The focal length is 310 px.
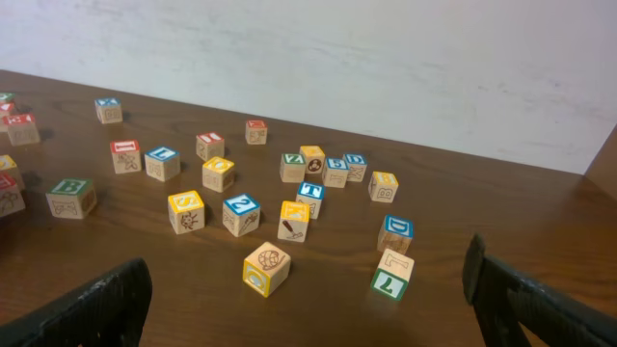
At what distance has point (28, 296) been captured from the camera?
9.61 inches

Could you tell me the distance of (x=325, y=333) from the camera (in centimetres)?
25.8

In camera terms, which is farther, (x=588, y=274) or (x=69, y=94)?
(x=69, y=94)

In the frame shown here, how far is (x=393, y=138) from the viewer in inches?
24.64

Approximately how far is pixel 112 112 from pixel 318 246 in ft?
1.284

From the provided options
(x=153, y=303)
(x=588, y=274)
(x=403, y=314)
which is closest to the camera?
(x=153, y=303)

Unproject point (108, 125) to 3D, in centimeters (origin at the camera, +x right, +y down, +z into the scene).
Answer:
(-30.9, -7.3, 48.7)

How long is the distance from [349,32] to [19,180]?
0.497 metres

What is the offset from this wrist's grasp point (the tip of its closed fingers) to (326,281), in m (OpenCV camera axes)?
(0.020, 0.071, 0.208)

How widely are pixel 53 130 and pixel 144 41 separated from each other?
0.718 ft

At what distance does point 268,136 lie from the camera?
549 millimetres

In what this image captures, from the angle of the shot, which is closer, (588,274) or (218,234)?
(218,234)

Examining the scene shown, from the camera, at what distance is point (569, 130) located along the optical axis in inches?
23.43

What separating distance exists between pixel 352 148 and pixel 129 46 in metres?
0.445

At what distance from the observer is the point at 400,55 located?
546mm

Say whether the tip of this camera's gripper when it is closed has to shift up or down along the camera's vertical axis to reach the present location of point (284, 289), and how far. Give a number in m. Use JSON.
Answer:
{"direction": "down", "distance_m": 0.073}

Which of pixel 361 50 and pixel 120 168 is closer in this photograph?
pixel 120 168

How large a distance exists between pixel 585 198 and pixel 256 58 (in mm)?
639

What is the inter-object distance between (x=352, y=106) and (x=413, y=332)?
42.0cm

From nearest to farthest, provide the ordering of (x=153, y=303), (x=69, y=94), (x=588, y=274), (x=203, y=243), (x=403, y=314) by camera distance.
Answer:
(x=153, y=303), (x=403, y=314), (x=203, y=243), (x=588, y=274), (x=69, y=94)

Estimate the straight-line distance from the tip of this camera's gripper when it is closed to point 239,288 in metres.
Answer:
0.207

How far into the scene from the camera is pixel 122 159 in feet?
1.261

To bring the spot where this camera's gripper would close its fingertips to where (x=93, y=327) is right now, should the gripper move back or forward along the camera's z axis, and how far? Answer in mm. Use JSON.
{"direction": "back", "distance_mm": 27}

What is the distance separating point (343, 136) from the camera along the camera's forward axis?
60.2 centimetres

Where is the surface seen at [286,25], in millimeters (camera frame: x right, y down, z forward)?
(-32, -251, 533)

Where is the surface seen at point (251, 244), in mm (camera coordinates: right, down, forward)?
(-57, 76, 328)

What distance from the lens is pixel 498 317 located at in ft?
0.270
